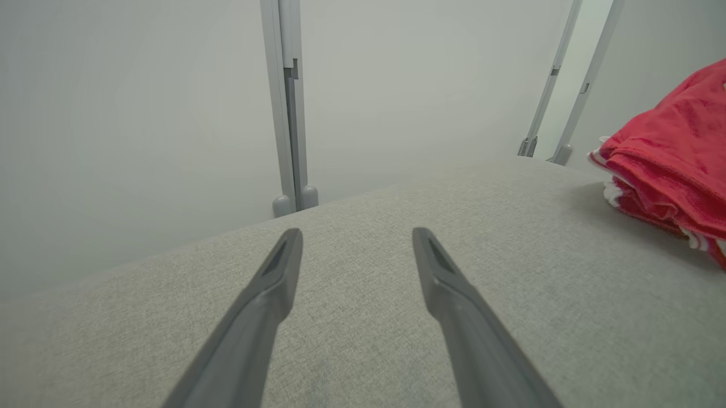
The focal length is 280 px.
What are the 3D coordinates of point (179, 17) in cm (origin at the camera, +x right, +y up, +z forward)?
(-26.4, 28.4, 38.0)

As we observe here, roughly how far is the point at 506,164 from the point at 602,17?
82.6 centimetres

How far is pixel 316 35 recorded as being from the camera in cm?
50.8

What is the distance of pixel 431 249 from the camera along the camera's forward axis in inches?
3.68

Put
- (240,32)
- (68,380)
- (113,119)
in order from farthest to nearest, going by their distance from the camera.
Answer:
(240,32), (113,119), (68,380)

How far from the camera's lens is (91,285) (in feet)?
0.718

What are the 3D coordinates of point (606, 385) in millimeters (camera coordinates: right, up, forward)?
(145, -102, 158)

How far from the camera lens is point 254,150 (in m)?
0.531

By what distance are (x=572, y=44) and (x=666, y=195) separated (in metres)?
0.988

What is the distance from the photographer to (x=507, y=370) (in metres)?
0.056

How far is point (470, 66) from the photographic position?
2.486 ft

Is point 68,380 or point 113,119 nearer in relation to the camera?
point 68,380

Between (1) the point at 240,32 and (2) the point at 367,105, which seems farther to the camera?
(2) the point at 367,105

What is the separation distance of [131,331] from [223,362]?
7.06 inches

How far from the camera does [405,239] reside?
0.889 ft

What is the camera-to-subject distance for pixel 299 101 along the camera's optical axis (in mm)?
549

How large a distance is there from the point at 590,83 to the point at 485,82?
15.09 inches

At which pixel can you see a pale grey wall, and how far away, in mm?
(142, 113), 404 mm
